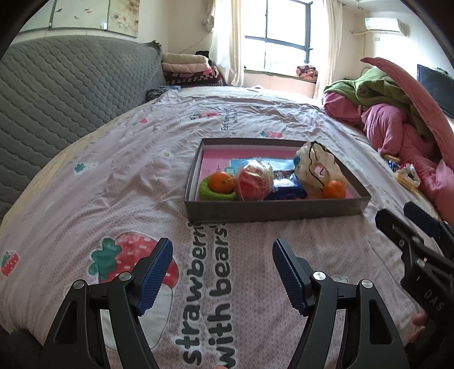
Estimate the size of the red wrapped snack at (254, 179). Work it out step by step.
Physical span ≈ 5.4 cm
Edge pixels: (254, 200), (255, 159)
Span in the image = √((255 − 254)² + (200 − 159)²) = 41 px
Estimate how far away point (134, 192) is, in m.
0.28
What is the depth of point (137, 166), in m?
0.33
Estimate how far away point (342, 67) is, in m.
1.93
